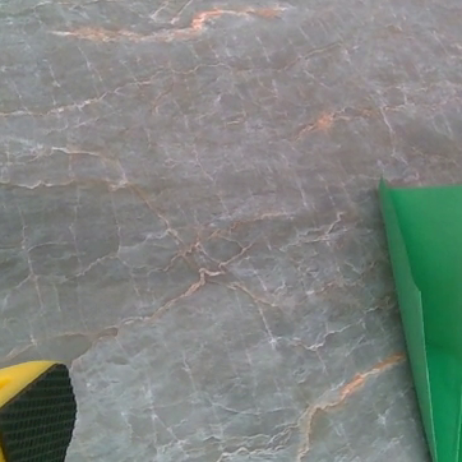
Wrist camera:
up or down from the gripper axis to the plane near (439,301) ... Down
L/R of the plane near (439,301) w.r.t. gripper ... Right
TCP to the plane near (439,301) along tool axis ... 19 cm
